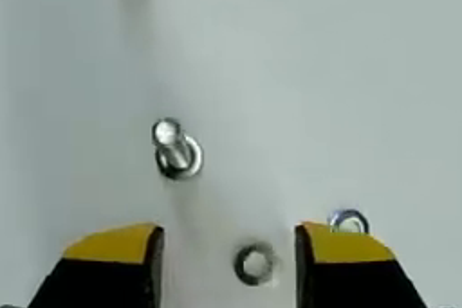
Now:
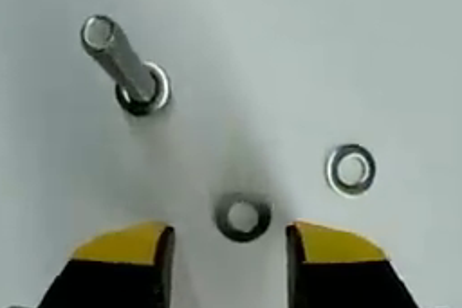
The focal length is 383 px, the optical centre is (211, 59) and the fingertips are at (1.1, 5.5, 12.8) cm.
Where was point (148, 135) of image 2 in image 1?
[180, 196]
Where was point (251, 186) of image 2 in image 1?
[264, 237]
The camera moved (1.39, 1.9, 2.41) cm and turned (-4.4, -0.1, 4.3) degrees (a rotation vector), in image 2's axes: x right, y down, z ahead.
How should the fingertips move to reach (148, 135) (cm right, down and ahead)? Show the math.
Match in image 1: (180, 196)
Lens distortion: small
With the camera's turn undone = (180, 196) rotated by (4.4, 0.1, -4.3) degrees = (190, 166)
Disparity in x = 190 − 148 = 42 px
Pixels from centre = 190 − 211 = -21 px
Depth = (focal length × move right − pixels from centre × move ahead) ÷ disparity = (383 × 1.39 − (-21) × 2.41) ÷ 42 = (532.37 − (-50.61)) ÷ 42 = 582.98 ÷ 42 = 13.9 cm
Right of the camera = (x − centre x) × depth ÷ focal length = (148 − 211) × 13.9 ÷ 383 = -2.3 cm
Down from the camera = (y − centre y) × depth ÷ focal length = (135 − 59) × 13.9 ÷ 383 = 2.8 cm
From the fingertips = (right, down, depth) − fingertips = (-2.3, 2.8, 13.9) − (1.1, 5.5, 12.8) = (-3.4, -2.7, 1.1) cm
Between the fingers? no
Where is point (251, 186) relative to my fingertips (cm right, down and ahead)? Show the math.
Match in image 1: (264, 237)
Lens distortion: too large to triangulate
Depth by eye ≈ 13.1 cm
Right of the camera ≈ 1.4 cm
Down from the camera ≈ 4.5 cm
From the fingertips = (right, down, depth) − fingertips = (1.4, 4.5, 13.1) − (1.1, 5.5, 12.8) = (0.3, -1.0, 0.3) cm
Between the fingers? yes
